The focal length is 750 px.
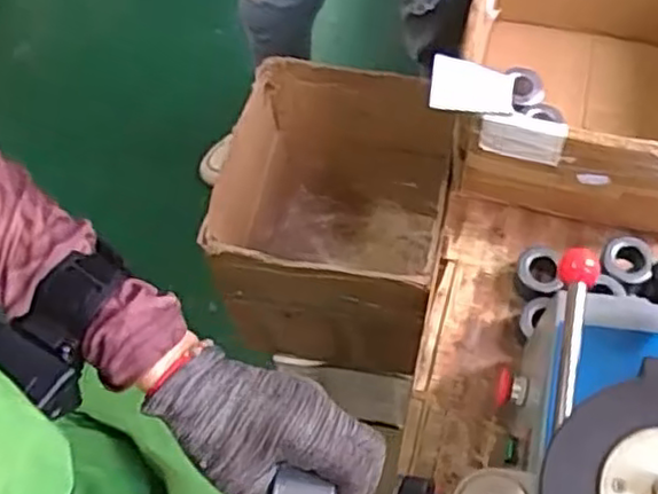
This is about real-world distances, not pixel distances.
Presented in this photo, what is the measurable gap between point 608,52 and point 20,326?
2.969 ft

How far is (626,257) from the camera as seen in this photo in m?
0.851

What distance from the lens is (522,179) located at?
0.877 m

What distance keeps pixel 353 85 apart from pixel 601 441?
77.5 centimetres

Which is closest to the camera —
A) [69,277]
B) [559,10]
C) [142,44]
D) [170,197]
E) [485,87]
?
[69,277]

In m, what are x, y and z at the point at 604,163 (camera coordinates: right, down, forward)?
(0.306, -0.094, 0.808)

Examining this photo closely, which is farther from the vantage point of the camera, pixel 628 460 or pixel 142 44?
pixel 142 44

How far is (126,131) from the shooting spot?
6.259ft

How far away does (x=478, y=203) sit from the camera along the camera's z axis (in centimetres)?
94.9

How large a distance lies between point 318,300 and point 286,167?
34.0 centimetres

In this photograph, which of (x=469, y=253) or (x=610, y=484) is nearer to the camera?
(x=610, y=484)

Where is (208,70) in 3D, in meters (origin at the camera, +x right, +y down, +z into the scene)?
(-0.280, -0.419, 1.923)

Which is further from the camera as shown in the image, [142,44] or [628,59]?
[142,44]

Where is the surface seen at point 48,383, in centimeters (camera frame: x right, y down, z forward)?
(-14.8, 7.4, 42.3)

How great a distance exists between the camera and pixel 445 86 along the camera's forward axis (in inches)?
32.17

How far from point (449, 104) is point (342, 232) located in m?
0.489

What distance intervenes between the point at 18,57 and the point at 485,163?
1.493 metres

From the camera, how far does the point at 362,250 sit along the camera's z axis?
4.157 feet

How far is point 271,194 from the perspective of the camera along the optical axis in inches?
51.30

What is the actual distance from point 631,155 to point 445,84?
0.216 m

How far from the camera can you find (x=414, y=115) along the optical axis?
109.0 cm

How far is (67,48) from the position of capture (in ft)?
6.630

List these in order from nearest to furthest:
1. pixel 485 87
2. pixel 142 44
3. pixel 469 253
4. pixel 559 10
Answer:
pixel 485 87
pixel 469 253
pixel 559 10
pixel 142 44
